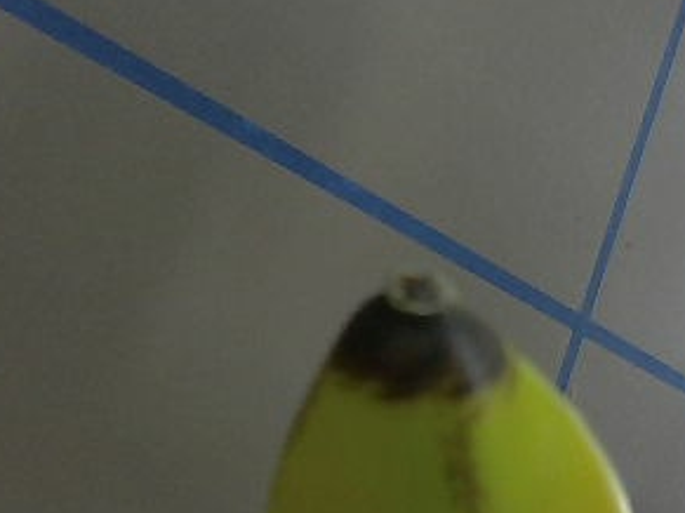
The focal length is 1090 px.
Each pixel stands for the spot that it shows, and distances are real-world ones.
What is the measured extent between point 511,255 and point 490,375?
0.480 m

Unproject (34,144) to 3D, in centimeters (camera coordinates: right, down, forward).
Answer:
(-10.8, -3.9, 38.6)

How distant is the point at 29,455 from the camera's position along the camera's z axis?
406 millimetres

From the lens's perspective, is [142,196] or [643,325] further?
[643,325]

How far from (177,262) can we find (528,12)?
0.237m

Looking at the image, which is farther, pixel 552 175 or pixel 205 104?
pixel 552 175

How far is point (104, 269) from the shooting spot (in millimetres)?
413

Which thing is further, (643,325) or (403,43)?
(643,325)

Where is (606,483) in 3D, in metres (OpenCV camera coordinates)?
(0.025, 0.022, 0.107)

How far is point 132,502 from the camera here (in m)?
0.439

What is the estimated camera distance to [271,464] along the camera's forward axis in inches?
19.11

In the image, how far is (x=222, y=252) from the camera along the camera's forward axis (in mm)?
449

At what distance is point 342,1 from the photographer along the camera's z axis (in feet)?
1.538

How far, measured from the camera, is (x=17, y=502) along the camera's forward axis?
40.6 centimetres

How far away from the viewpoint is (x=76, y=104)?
0.393m

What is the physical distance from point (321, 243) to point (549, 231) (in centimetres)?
16.5

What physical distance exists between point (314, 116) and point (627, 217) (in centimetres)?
25.3

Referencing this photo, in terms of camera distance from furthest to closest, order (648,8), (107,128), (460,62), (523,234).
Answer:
(648,8)
(523,234)
(460,62)
(107,128)

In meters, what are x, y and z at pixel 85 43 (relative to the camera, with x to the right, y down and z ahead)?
(-0.093, -0.077, 0.392)

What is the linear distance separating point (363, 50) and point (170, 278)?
13.5cm

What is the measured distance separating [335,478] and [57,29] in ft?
1.018

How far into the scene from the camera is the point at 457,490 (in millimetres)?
99

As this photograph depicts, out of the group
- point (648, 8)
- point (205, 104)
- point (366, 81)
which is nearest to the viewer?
point (205, 104)
